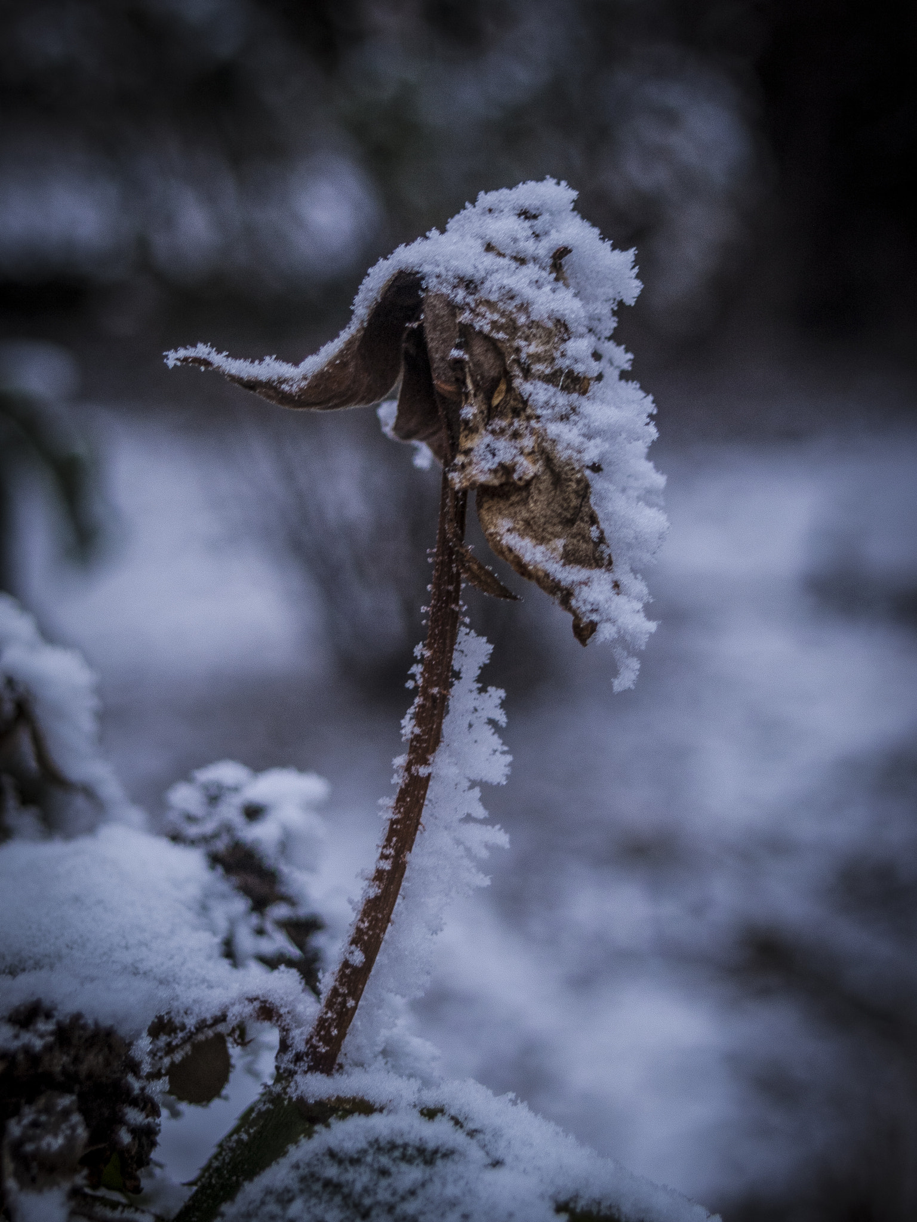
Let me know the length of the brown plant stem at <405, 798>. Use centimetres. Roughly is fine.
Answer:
Roughly 6 centimetres
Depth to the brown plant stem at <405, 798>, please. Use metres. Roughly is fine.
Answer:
Roughly 0.09 metres
